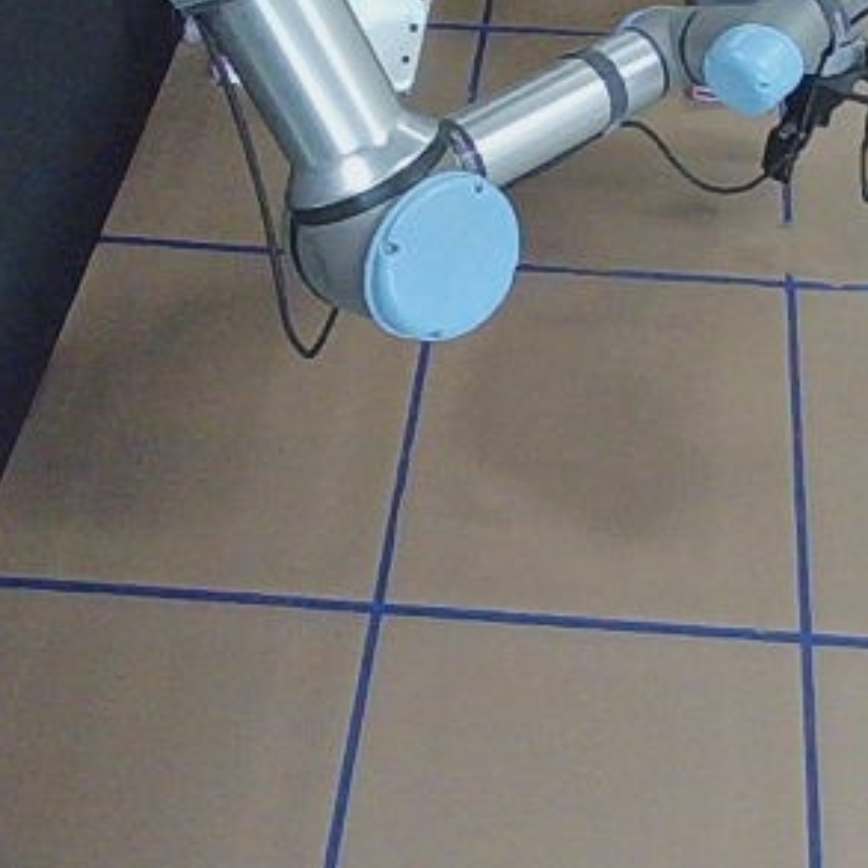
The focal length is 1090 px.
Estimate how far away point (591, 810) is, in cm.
92.2
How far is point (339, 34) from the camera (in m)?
0.67
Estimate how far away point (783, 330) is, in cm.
120.0
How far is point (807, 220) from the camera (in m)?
1.29
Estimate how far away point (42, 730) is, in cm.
95.9
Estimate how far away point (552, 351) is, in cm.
118.3
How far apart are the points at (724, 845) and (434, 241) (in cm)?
57.2
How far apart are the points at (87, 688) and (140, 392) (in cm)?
30.6
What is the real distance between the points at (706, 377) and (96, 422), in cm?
63.6
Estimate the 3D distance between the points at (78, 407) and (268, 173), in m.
0.36
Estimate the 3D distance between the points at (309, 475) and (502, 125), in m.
0.42
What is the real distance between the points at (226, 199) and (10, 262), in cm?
25.1
